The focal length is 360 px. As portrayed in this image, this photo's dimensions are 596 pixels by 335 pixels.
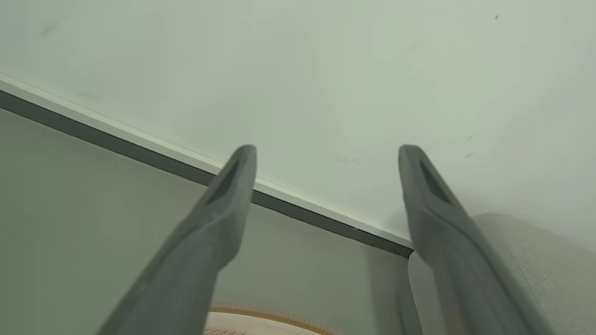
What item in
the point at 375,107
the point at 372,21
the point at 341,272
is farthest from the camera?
the point at 341,272

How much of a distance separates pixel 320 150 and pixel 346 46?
221 mm

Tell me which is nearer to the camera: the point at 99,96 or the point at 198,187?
the point at 99,96

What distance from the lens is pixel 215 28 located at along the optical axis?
1.860 ft

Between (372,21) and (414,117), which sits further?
(414,117)

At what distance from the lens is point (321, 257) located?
80.8 centimetres

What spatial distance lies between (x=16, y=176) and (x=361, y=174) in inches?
24.24

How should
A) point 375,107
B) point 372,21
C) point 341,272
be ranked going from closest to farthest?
1. point 372,21
2. point 375,107
3. point 341,272

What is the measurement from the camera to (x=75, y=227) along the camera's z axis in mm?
585

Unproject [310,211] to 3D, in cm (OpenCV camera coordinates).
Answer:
(3.2, 10.0, 80.9)

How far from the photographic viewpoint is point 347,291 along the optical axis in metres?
0.78

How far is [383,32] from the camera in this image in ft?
1.87

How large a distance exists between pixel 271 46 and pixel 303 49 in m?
0.06

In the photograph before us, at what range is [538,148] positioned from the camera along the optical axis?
723 millimetres

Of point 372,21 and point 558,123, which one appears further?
point 558,123

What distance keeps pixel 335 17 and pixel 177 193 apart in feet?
1.50

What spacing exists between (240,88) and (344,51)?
0.20m

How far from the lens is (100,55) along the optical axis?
59.3cm

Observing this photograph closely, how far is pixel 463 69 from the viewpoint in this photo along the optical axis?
611 mm

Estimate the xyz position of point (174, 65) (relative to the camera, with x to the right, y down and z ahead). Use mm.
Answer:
(-208, -173, 606)

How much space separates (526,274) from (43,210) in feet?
2.57

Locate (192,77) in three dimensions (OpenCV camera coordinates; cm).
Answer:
(-18.1, -15.7, 61.9)

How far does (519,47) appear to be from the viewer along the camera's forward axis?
0.58 m
